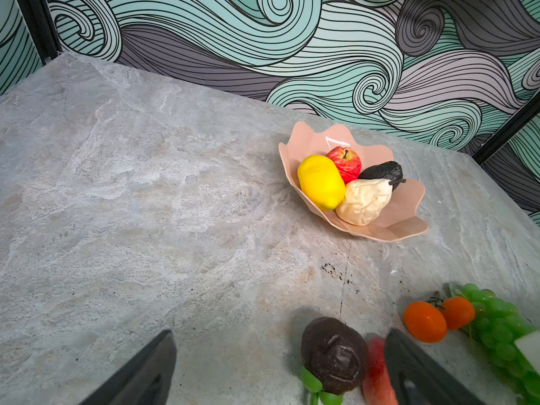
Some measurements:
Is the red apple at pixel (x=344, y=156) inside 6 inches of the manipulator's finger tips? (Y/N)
N
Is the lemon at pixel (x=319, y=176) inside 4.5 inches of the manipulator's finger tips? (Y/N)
N
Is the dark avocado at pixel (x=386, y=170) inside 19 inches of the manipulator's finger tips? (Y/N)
Y
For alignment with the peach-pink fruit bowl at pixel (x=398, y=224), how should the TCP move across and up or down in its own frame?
right 7.3 inches; down 3.6 inches
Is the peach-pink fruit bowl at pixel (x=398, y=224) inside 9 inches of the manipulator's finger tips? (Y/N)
N
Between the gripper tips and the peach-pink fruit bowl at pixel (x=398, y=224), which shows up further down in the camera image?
the gripper tips
